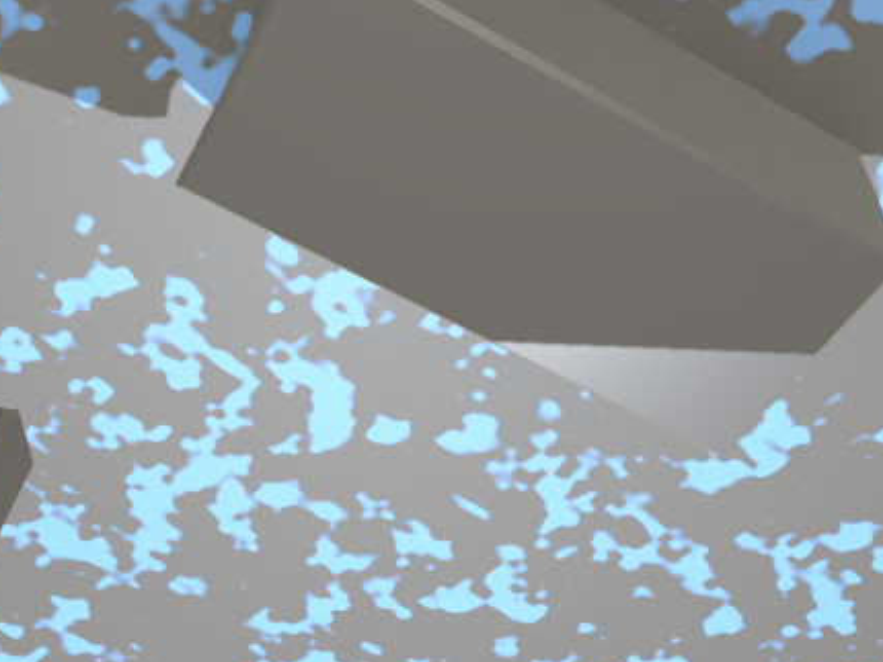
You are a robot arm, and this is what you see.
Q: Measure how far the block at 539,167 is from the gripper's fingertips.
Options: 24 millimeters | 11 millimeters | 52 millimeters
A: 24 millimeters
